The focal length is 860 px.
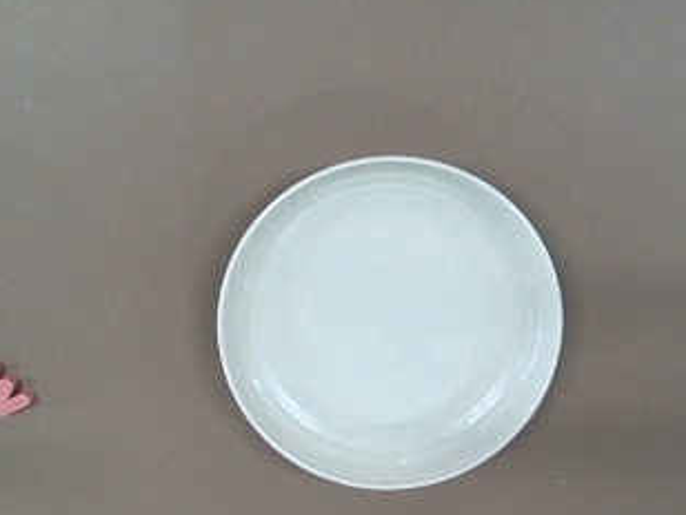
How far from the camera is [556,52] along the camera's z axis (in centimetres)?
49.2

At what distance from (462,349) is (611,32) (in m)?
0.20

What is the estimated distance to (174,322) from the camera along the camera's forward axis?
0.52 metres

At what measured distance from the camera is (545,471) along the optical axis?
21.07 inches

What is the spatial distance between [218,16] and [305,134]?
0.257 feet

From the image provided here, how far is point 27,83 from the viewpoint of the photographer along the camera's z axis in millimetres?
496

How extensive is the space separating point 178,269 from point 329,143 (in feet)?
0.38

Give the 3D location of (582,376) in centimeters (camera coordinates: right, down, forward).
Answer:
(14.7, 7.3, 52.4)

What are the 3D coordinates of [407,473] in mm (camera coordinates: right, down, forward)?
(40, 133, 516)

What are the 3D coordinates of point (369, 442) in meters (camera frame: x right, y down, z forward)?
(0.017, 0.115, 0.524)

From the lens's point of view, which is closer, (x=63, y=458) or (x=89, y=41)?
(x=89, y=41)

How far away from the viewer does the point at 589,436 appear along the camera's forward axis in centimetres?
53.1

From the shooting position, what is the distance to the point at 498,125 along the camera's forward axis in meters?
0.50

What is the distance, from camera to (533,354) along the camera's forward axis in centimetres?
50.6

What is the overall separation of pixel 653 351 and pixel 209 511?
0.973ft

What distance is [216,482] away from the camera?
1.764ft

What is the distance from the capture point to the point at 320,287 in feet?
1.67

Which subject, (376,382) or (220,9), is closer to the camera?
(220,9)

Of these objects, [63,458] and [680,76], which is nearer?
[680,76]

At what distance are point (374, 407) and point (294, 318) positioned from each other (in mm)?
75

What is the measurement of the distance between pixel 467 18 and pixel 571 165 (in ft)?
0.33
